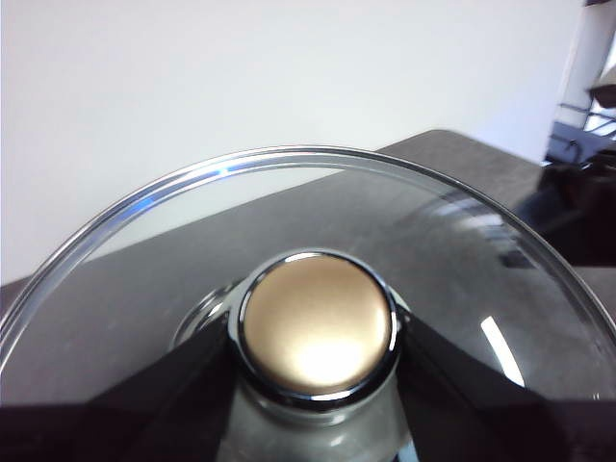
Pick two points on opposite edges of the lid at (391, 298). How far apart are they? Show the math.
True size: about 21.8 cm
Edge pixels: (17, 298), (595, 298)
Size in the image = 595 - 17 = 578 px
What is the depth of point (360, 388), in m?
0.094
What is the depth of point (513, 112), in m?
1.412
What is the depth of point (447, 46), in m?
1.084
